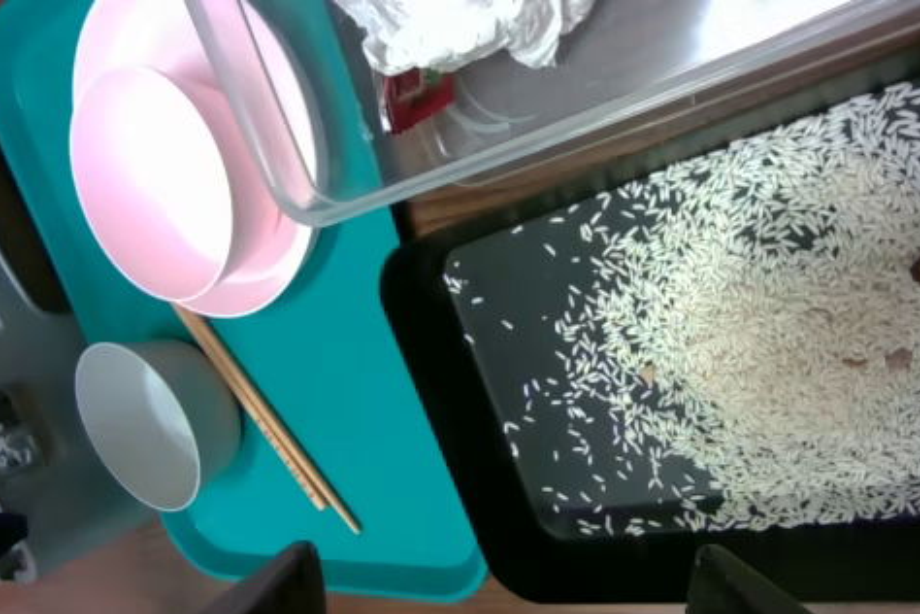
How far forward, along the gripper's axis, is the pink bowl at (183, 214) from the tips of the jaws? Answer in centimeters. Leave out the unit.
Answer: 30.7
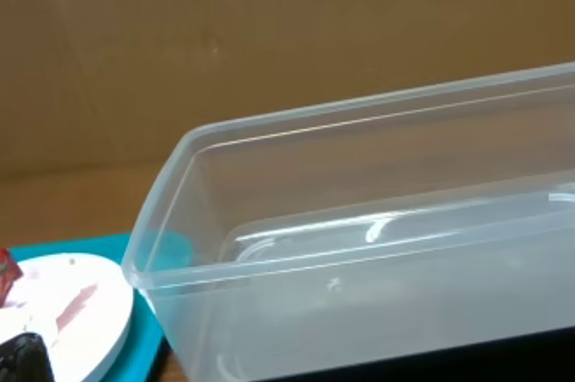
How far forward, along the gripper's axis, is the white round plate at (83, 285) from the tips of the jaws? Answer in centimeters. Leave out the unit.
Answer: 27.3
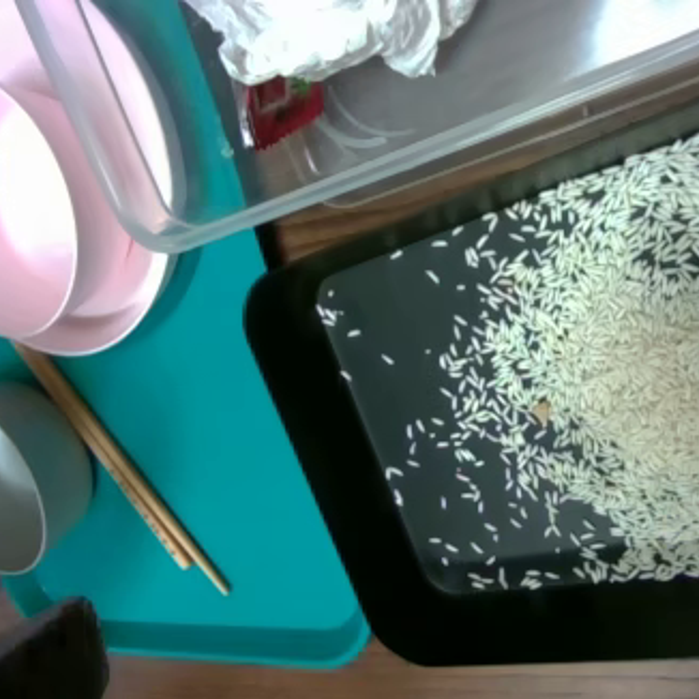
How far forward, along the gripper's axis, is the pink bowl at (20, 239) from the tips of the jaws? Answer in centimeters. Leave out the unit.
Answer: 29.8
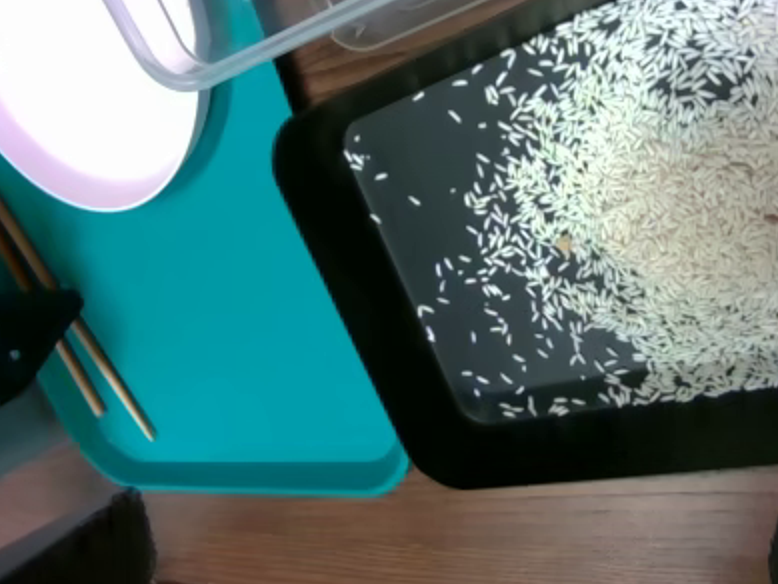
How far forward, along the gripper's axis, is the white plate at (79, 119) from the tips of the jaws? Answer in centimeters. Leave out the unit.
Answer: 29.0
